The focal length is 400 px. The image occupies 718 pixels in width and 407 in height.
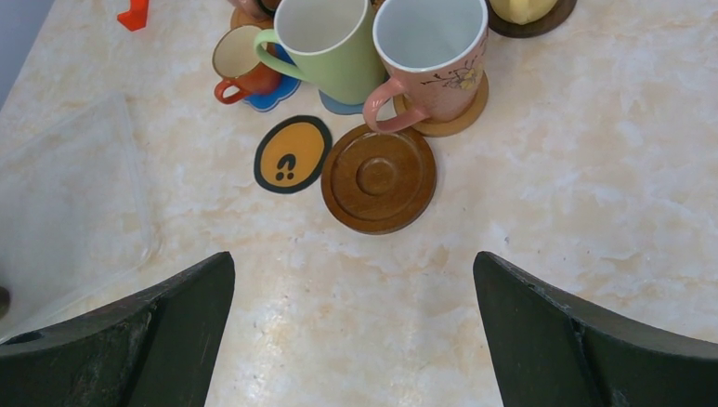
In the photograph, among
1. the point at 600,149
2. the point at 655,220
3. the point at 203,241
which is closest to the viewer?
the point at 655,220

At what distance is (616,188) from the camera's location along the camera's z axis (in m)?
0.32

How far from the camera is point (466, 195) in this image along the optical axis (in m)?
0.35

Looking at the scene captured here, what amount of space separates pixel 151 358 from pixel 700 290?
351 mm

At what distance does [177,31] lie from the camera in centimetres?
53.1

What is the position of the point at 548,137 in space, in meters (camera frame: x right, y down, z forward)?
(0.165, -0.057, 0.346)

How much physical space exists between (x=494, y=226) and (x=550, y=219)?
0.145 feet

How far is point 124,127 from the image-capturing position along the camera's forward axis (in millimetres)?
507

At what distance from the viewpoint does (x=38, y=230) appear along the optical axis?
0.50 metres

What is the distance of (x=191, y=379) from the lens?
0.11m

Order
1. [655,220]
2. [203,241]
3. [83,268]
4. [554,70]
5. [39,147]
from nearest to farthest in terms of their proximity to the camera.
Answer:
1. [655,220]
2. [554,70]
3. [203,241]
4. [83,268]
5. [39,147]

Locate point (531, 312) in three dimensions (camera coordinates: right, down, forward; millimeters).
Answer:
(43, 27, 99)

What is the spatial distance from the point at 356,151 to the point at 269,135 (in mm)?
107

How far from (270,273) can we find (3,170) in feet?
1.49

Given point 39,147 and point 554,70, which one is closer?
point 554,70

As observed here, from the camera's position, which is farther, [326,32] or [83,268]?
[83,268]

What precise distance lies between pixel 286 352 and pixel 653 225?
1.050 feet

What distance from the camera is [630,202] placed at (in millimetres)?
312

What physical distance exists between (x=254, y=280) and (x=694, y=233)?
1.215 ft

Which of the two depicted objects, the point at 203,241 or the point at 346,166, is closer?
the point at 346,166

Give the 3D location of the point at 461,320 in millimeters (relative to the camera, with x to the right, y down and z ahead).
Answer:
(83, 95, 325)

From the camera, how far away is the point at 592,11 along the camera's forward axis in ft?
1.20

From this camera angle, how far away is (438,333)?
1.076 feet
